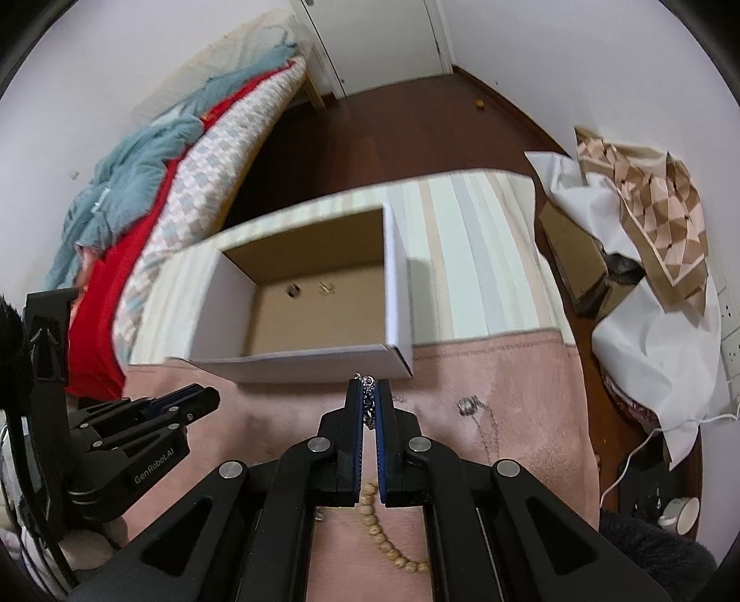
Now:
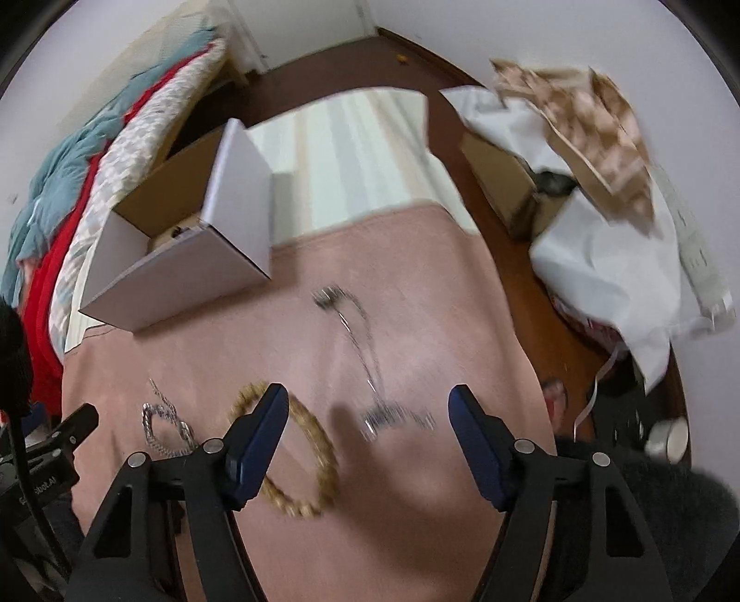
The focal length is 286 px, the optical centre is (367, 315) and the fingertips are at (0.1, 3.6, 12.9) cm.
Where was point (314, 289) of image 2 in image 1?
[456, 397]
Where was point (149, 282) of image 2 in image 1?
[299, 365]
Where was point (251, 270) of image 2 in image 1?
[403, 372]
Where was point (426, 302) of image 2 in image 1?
[542, 420]
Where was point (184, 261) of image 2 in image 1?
[350, 362]
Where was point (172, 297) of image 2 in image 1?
[309, 376]
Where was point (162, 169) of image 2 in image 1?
[291, 231]
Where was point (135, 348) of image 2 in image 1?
[239, 399]
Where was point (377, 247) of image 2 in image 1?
[511, 367]
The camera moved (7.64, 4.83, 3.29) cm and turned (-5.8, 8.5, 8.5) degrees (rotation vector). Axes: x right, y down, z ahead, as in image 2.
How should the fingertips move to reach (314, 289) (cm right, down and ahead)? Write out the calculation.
Same point in image 1: (456, 397)
Lens distortion: too large to triangulate
Depth by eye ~ 18.2 cm
Right of the camera = (x - centre x) * depth / focal length = (314 - 367) * 18.2 / 286 = -3.4 cm
Down from the camera = (y - centre y) * depth / focal length = (289 - 315) * 18.2 / 286 = -1.7 cm
Offset = (right, down, depth) - fingertips = (-3.4, -1.7, 18.2) - (0.1, 3.6, 12.9) = (-3.5, -5.3, 5.3) cm
Would closing now pinch that exact spot? no
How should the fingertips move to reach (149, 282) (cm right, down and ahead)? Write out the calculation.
Same point in image 1: (299, 365)
Lens distortion: too large to triangulate
Depth by eye ~ 15.5 cm
Right of the camera ~ -15.2 cm
Down from the camera ~ -2.3 cm
Offset = (right, down, depth) - fingertips = (-15.2, -2.3, 15.5) - (0.1, 3.6, 12.9) = (-15.3, -5.9, 2.6) cm
Would closing now pinch that exact spot? no
